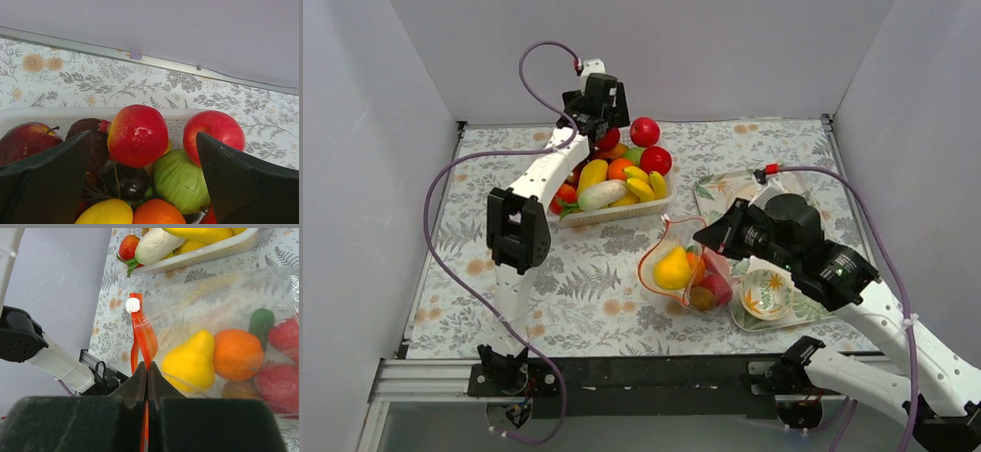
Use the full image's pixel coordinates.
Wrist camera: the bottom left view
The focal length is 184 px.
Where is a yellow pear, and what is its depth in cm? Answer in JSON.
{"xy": [191, 361], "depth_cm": 23.5}
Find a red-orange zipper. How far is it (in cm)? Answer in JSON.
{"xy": [143, 333], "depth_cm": 13.8}
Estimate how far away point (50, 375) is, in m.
0.774
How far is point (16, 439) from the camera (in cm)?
3.0
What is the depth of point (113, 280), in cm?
71.6
